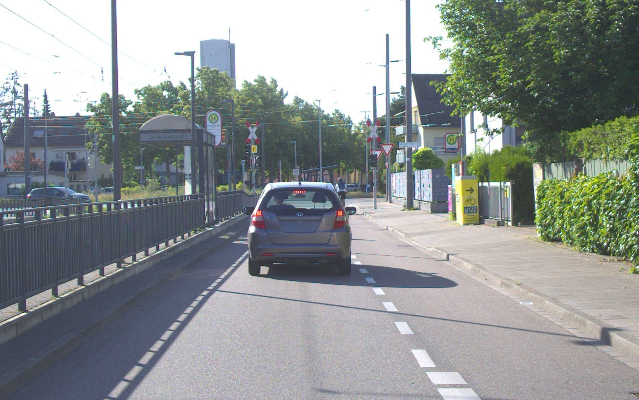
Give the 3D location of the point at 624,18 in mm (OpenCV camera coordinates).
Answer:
(6095, -3484, 22622)

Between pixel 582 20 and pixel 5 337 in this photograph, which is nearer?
pixel 5 337

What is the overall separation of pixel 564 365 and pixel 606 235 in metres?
10.9

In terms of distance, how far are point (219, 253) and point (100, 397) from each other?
15.9m

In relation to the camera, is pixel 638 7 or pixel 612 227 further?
pixel 638 7

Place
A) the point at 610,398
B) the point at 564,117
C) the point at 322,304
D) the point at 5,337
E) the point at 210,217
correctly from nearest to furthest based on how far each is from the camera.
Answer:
the point at 610,398 < the point at 5,337 < the point at 322,304 < the point at 564,117 < the point at 210,217

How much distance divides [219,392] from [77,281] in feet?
16.8

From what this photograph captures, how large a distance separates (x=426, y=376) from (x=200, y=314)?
178 inches

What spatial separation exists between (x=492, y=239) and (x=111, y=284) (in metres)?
15.2

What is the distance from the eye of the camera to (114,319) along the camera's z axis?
11.8 meters

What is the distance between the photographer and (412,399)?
26.3ft

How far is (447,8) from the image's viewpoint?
25.1 m

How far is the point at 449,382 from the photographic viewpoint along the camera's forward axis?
8.58m

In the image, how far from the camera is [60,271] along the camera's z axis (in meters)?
12.2

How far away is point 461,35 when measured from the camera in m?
25.0

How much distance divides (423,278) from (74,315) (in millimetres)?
7499

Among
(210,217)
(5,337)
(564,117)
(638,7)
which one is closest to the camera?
(5,337)

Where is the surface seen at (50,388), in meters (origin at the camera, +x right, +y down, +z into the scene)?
(-1.96, 1.41, 8.39)

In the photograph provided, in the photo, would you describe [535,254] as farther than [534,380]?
Yes

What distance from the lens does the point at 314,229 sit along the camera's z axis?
17.3 metres

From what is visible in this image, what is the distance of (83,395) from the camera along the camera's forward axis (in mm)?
8066

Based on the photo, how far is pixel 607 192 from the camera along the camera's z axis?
19625mm

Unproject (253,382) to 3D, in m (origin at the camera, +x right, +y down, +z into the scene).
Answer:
(-0.49, 1.41, 8.68)
